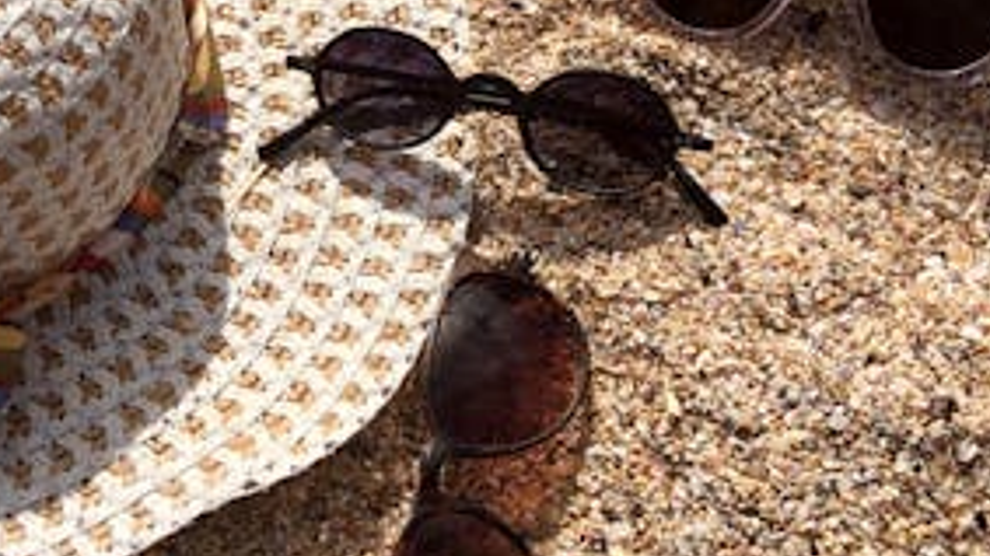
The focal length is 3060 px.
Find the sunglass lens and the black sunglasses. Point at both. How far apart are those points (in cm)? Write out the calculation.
Sunglass lens: pixel (501, 365), depth ≈ 94.0 cm
Black sunglasses: pixel (547, 113), depth ≈ 97.5 cm
Gap in the image plane ≈ 7.8 cm
Depth gap = 97.5 - 94.0 = 3.5 cm
Straight-line distance = √(gap in the image plane² + depth gap²) = √(7.8² + 3.5²) = 8.5 cm
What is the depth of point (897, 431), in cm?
94.9
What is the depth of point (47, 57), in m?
0.85
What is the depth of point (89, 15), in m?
0.86
